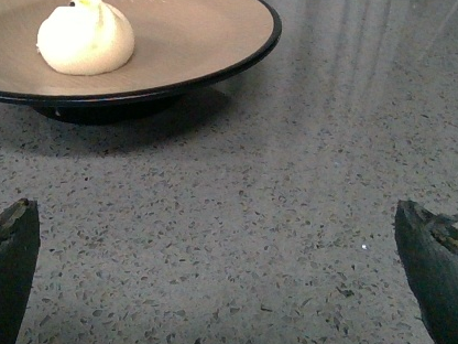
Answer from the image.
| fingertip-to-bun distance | 7 inches |
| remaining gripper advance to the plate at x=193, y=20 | 9 inches |
